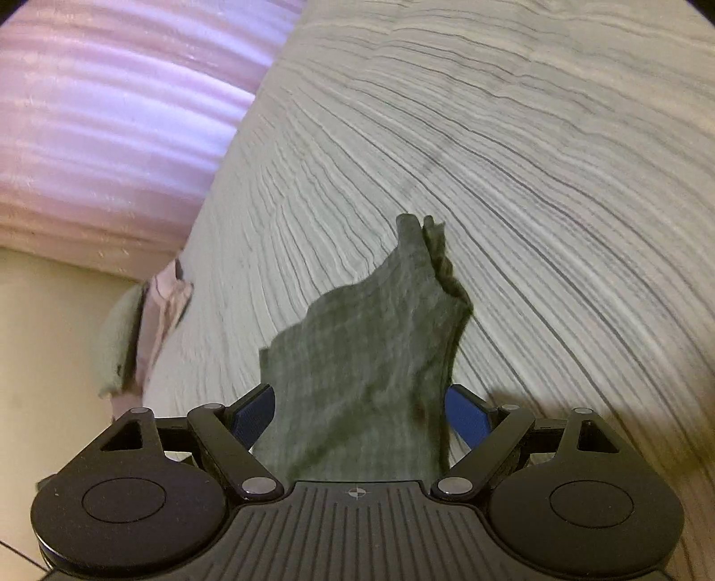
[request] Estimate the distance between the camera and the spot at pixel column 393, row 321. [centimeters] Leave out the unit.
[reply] 22.7
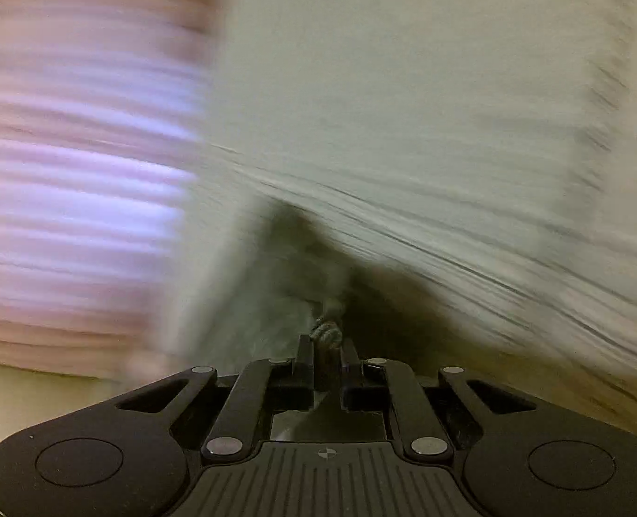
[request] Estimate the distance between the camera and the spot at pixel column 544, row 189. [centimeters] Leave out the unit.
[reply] 16.4
